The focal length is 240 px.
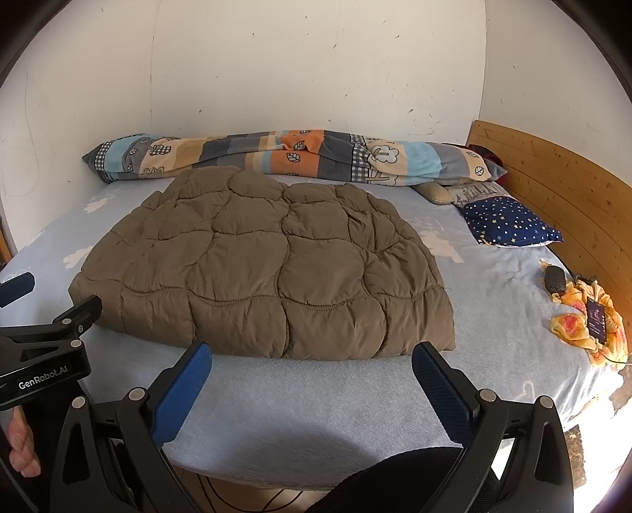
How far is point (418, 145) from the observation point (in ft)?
2.504

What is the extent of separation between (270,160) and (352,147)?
29.7 centimetres

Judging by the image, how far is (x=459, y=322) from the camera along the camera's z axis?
0.319m

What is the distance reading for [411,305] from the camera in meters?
0.249

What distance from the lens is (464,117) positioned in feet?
3.259

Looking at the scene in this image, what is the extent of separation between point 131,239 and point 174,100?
1.287 meters

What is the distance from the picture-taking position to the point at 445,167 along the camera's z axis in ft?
2.333

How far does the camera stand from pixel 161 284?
23.9 centimetres

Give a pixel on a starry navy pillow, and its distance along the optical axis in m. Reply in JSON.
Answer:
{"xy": [509, 225], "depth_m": 0.531}

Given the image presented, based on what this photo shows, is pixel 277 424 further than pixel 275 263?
No

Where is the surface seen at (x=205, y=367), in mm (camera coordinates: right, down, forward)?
(-49, 44, 97)

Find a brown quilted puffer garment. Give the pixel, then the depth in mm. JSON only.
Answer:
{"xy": [260, 260], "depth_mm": 263}

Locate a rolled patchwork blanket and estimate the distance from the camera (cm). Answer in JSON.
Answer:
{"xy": [296, 158], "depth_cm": 79.6}

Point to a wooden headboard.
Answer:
(561, 189)

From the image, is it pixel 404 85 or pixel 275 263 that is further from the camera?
pixel 404 85

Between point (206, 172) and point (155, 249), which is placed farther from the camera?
point (206, 172)

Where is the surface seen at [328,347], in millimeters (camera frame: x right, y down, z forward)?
(17, 77, 233)

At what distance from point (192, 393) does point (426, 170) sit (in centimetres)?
89.1

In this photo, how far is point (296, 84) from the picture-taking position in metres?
0.983

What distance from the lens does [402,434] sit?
203 mm

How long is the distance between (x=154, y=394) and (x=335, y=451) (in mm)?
204
